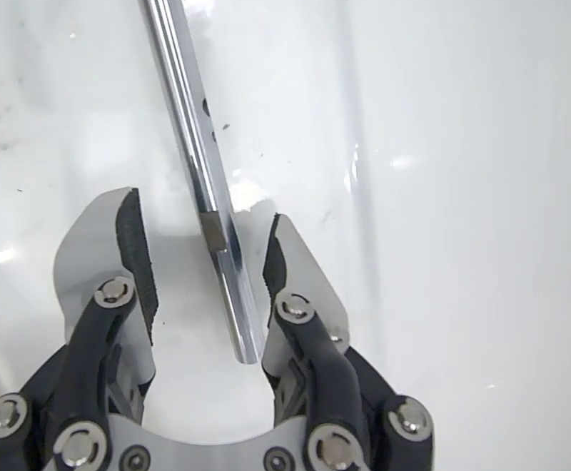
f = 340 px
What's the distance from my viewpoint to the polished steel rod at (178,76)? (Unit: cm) Estimated at 10.2cm.
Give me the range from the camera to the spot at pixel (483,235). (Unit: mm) That's 165mm.
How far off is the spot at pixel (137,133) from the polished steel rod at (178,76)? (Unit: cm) That's roughly 2.8cm.
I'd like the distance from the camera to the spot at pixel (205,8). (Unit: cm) Approximately 11.2cm.
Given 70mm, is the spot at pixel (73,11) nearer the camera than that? No
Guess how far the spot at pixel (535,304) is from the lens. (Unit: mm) Maybe 183mm.
